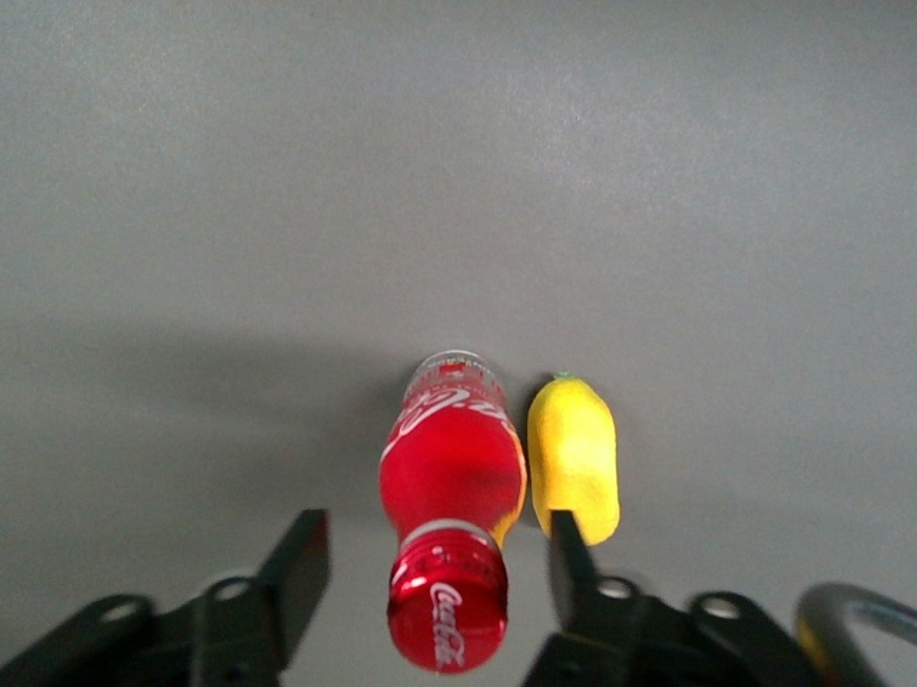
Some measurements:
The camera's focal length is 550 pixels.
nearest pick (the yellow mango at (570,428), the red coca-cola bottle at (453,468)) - The red coca-cola bottle.
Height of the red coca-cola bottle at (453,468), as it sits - 7.1 inches.
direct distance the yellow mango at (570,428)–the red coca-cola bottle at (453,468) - 4.0 inches.
